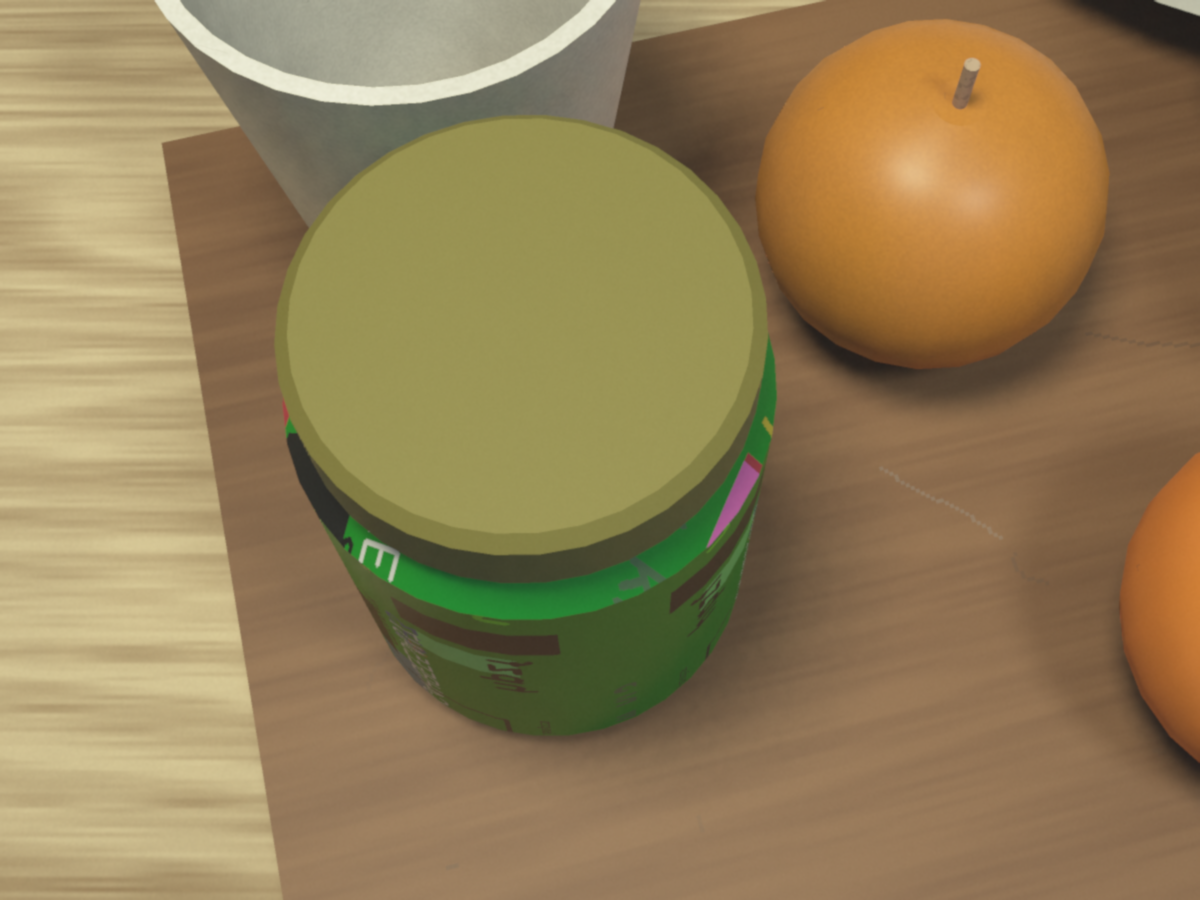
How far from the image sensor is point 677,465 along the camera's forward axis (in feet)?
0.605

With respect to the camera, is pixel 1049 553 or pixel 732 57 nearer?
pixel 1049 553

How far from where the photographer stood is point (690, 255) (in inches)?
7.70

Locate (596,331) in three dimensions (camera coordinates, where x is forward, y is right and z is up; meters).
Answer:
(0.192, 0.000, 0.015)

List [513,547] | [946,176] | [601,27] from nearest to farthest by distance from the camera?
[513,547] < [601,27] < [946,176]

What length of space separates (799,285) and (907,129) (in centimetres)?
3.3

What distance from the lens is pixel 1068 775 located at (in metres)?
0.265

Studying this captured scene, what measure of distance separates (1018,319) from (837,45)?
0.093 m

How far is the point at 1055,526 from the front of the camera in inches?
11.11

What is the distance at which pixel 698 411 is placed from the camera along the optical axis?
18.7 cm

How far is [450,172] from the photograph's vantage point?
20.1 centimetres

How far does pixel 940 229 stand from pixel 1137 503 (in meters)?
0.073

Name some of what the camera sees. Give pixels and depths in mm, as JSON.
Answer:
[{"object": "jar", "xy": [532, 413], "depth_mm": 187}]

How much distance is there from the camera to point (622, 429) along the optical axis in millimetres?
186

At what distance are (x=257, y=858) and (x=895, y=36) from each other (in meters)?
0.178

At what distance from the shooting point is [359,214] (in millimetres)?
199

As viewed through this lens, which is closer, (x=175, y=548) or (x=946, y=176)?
(x=946, y=176)

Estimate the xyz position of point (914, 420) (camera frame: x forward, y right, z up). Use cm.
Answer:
(29.1, 6.0, 0.6)
